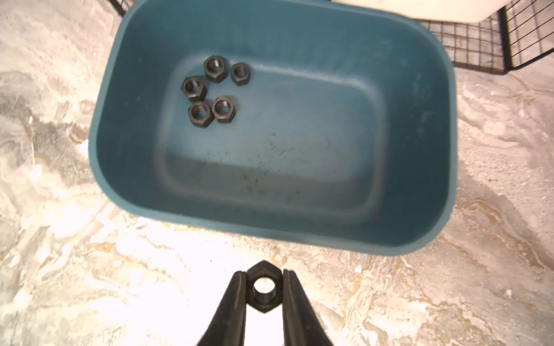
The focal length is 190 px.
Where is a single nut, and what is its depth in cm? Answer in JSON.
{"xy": [264, 300], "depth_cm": 9.4}
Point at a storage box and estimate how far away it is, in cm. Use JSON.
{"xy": [300, 149], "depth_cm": 19.7}
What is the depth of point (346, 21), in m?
0.157
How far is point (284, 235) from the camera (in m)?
0.122
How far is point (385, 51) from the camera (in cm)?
16.9
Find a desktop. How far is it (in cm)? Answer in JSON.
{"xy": [119, 270], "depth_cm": 17.8}
